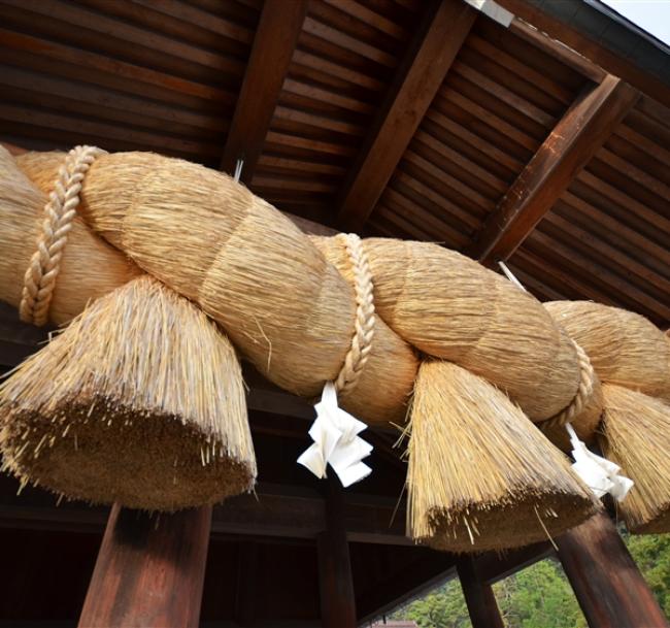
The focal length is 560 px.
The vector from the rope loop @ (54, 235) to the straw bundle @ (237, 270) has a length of 88 cm.
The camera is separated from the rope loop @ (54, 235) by 271 cm.
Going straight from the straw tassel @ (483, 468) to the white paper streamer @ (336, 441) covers 78 cm.
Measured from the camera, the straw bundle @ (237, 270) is 289 cm away.
